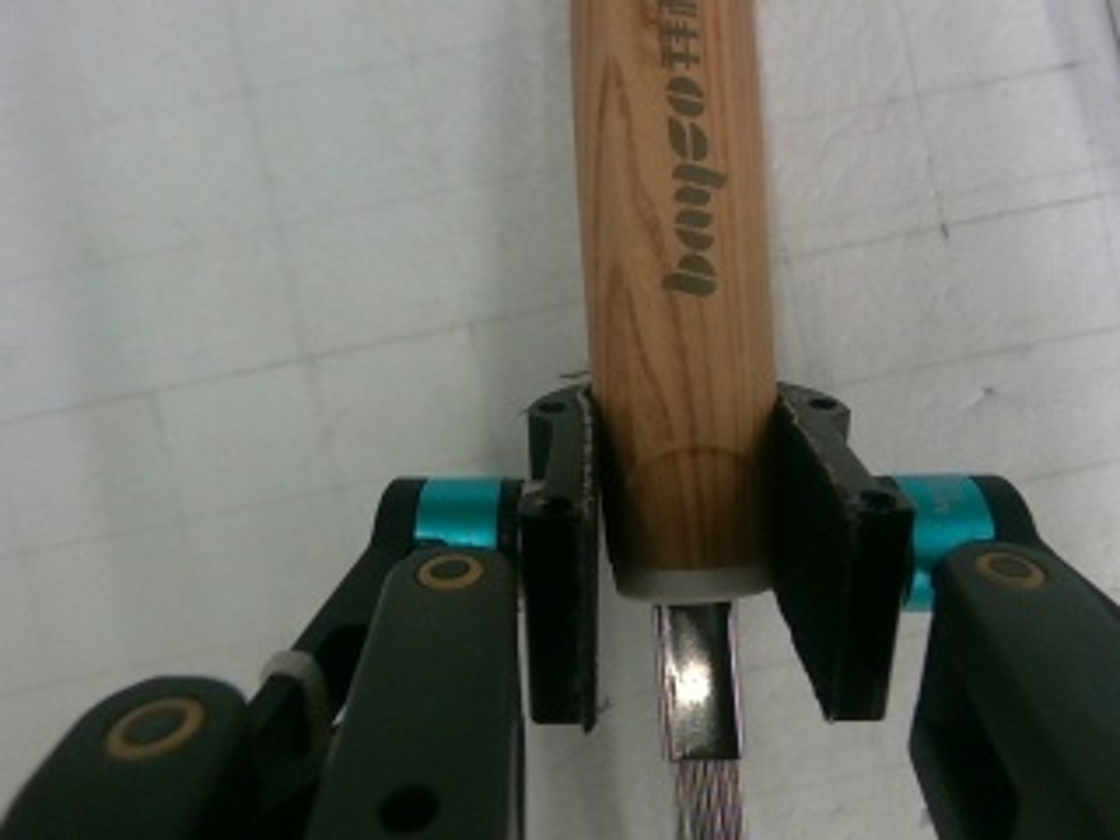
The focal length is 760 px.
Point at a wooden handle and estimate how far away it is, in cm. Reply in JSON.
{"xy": [659, 50], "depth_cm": 8.1}
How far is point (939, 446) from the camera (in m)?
0.113
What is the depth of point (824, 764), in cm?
11.5
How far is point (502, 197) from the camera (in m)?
0.110
